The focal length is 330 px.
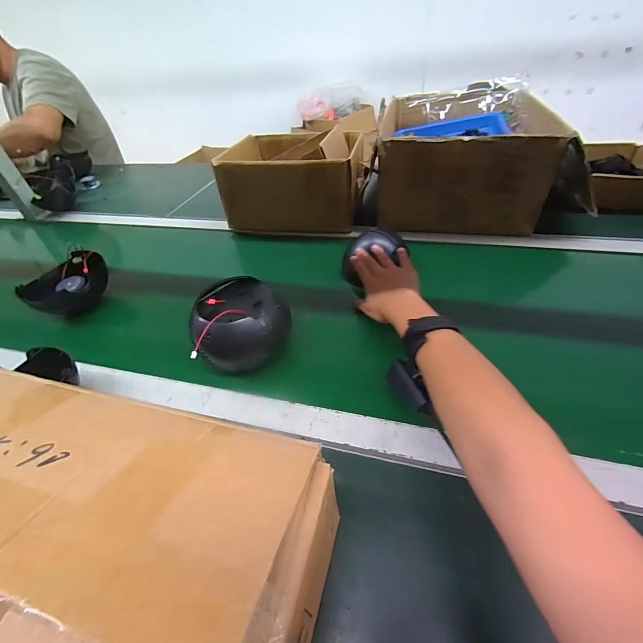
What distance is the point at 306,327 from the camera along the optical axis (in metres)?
0.524

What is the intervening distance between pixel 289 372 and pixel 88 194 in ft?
2.971

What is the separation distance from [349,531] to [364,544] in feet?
0.055

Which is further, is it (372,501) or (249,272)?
(249,272)

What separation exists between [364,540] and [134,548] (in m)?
0.212

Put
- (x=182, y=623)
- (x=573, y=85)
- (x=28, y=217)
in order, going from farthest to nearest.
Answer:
(x=573, y=85) → (x=28, y=217) → (x=182, y=623)

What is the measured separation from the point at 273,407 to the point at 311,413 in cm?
4.9

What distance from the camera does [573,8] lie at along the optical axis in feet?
4.838

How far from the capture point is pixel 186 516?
17.5cm

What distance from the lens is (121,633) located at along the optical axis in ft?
0.423

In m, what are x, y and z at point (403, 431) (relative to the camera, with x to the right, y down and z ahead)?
(0.090, 0.121, 0.365)

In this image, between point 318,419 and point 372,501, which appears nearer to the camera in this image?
point 372,501

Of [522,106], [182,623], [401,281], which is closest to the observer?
[182,623]

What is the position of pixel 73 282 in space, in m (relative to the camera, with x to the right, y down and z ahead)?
(-0.424, -0.067, 0.564)

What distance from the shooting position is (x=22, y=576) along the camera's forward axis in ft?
0.472

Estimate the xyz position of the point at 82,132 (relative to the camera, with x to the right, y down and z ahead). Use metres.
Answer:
(-0.894, -0.706, 1.235)

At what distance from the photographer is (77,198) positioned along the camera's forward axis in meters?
0.956

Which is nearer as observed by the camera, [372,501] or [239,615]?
[239,615]

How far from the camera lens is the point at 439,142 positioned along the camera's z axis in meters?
0.558

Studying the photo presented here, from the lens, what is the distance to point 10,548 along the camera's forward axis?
15.6cm

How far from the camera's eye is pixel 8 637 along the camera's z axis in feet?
0.507

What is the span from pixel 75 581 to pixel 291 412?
0.262m

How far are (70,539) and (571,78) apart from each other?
2.332 m
